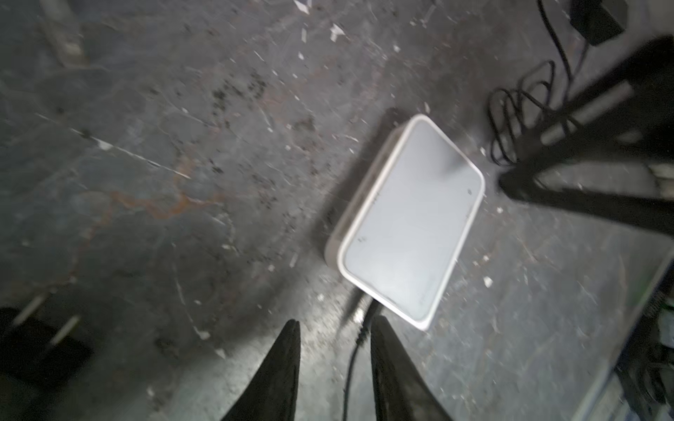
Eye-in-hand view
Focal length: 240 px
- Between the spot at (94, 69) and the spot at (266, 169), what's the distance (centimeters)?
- 8.6 centimeters
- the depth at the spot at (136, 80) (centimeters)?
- 11.3 centimeters
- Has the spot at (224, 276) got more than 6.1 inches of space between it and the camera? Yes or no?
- no
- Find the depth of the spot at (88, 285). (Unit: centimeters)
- 10.2 centimeters
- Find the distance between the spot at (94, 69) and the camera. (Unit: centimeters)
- 10.7 centimeters
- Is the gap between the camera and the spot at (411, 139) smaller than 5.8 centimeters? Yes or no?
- no
